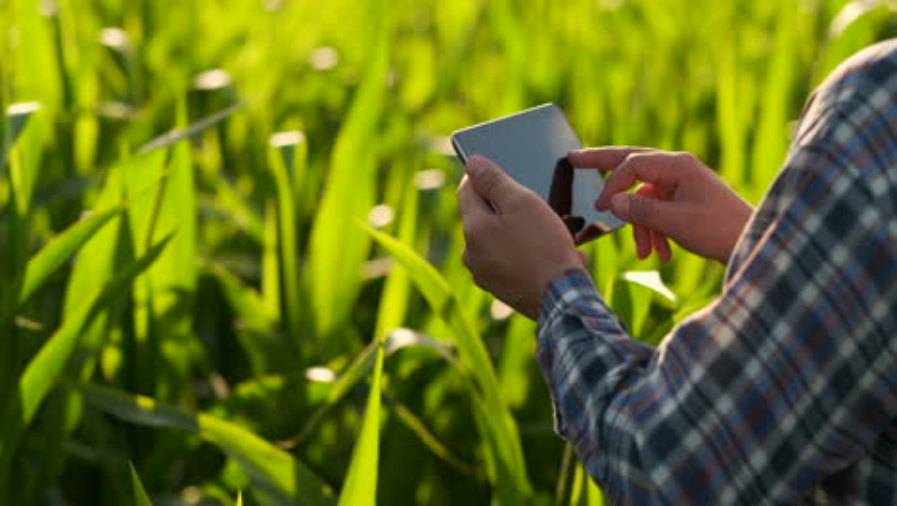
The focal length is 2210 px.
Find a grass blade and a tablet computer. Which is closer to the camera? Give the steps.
Grass blade: at (349, 196), depth ≈ 295.4 cm
Tablet computer: at (543, 165), depth ≈ 213.0 cm
Depths: 213.0 < 295.4
Closer to the camera: tablet computer
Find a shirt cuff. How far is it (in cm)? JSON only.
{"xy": [566, 296], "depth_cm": 184.4}
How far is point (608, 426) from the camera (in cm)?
174.9
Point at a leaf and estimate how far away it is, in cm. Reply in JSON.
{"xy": [288, 229], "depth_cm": 279.3}
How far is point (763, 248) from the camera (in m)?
1.689
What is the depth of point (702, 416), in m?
1.701
